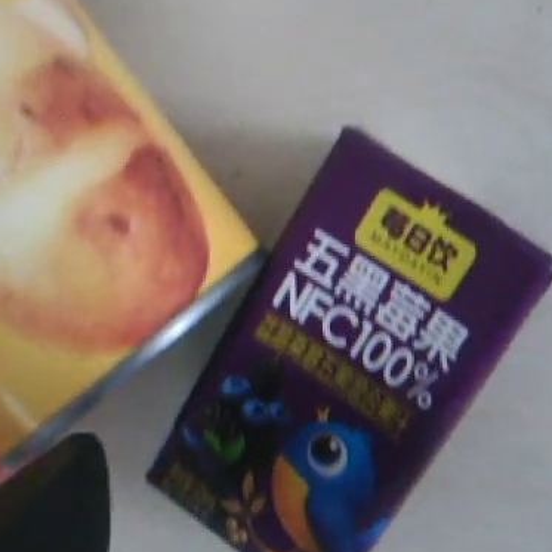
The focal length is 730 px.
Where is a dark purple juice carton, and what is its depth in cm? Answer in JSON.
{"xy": [357, 426], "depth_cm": 14.7}
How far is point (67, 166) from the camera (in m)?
0.13
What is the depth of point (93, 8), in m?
0.19
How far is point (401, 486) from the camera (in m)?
0.15
